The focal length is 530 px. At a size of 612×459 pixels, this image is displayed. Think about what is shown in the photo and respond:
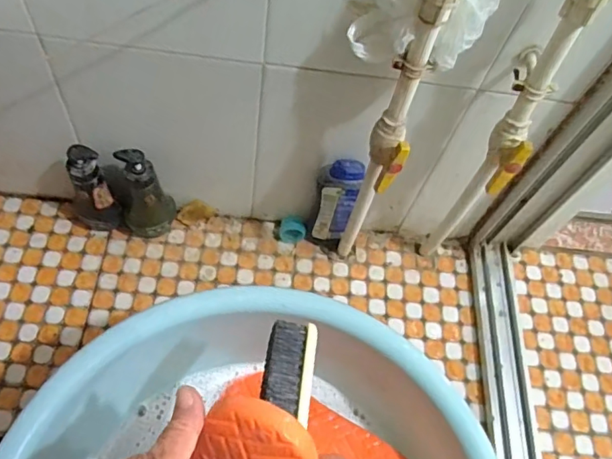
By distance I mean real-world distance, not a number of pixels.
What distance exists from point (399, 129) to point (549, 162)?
0.243m

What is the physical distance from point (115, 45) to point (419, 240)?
563 millimetres

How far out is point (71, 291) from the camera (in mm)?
807

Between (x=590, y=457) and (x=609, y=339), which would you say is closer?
(x=590, y=457)

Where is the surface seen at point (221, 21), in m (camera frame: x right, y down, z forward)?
(-0.087, -0.215, 0.543)

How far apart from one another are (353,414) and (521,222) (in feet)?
1.372

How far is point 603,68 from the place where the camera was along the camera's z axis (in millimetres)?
568

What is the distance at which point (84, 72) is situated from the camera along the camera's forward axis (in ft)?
2.024

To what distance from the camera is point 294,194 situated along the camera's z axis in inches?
32.73

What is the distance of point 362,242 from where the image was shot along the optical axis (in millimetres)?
895

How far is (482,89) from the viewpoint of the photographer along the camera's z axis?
0.603m

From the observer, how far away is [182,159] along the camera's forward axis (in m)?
0.772

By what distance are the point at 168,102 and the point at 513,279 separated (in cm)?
60.7

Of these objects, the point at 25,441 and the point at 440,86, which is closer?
the point at 25,441

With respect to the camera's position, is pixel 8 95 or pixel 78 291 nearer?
pixel 8 95

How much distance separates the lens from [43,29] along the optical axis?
0.560m

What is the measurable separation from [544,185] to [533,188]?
15mm

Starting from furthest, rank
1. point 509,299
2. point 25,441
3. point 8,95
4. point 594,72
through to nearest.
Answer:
point 509,299
point 8,95
point 594,72
point 25,441

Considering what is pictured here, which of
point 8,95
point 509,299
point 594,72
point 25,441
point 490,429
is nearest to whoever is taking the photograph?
point 25,441

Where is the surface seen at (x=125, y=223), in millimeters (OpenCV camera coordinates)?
(-285, -10, 829)

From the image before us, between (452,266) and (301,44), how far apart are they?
0.487 m

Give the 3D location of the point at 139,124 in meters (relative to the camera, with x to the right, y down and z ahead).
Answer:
(-0.226, -0.142, 0.709)

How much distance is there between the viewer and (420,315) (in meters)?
0.843
